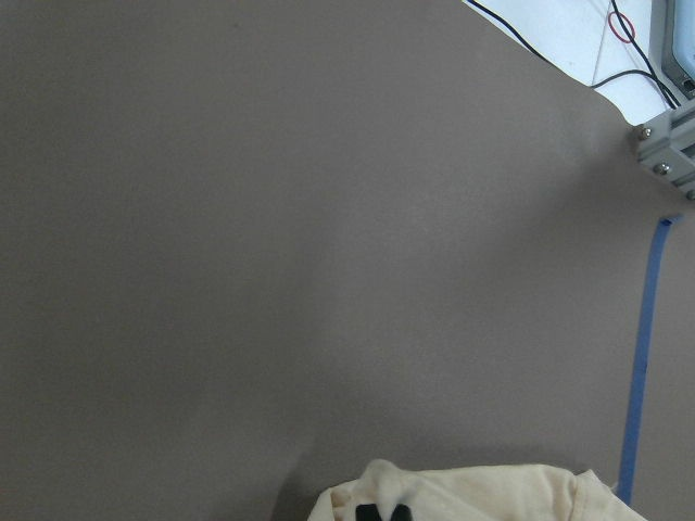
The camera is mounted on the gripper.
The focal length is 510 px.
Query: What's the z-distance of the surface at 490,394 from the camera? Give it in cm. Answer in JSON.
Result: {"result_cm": 24.0}
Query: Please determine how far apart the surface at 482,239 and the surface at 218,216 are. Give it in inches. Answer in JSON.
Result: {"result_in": 5.4}
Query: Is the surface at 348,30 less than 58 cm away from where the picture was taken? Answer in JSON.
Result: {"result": true}
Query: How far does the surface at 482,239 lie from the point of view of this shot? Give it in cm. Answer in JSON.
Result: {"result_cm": 26.6}
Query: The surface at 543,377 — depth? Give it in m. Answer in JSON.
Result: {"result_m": 0.255}
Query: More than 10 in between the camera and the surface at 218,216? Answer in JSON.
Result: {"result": false}
